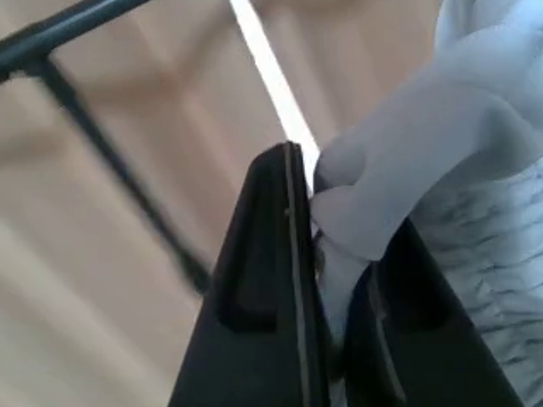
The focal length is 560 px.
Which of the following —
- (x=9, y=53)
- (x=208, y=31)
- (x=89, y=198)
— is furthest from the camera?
(x=89, y=198)

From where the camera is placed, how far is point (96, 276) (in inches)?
33.41

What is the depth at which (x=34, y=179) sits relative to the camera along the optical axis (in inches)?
28.77

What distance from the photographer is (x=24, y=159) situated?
0.712 metres

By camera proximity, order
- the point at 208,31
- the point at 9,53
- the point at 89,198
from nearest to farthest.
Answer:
the point at 9,53, the point at 208,31, the point at 89,198

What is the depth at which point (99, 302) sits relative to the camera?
0.871 meters

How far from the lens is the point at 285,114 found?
0.737 m

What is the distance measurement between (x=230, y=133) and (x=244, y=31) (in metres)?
0.168

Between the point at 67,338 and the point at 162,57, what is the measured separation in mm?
551

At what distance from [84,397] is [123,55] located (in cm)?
70.9

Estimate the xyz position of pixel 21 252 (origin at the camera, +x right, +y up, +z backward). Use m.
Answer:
(-0.348, -0.068, -0.770)

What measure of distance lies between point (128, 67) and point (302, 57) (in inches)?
8.47

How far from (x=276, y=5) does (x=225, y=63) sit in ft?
0.318

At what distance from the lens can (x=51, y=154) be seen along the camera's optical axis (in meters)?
0.731

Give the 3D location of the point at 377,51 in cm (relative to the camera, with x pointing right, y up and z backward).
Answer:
(13.8, 20.2, -73.7)

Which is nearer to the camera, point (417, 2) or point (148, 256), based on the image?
point (417, 2)

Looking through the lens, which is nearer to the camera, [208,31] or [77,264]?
[208,31]

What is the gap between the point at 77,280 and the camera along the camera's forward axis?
83.0 cm

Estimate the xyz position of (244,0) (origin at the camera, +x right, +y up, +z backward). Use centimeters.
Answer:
(-3.2, 22.9, -62.2)

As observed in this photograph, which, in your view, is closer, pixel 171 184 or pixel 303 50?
pixel 303 50

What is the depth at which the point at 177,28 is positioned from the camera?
657mm

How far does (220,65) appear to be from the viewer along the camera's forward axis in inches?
26.92

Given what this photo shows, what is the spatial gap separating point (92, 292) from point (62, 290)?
45 millimetres
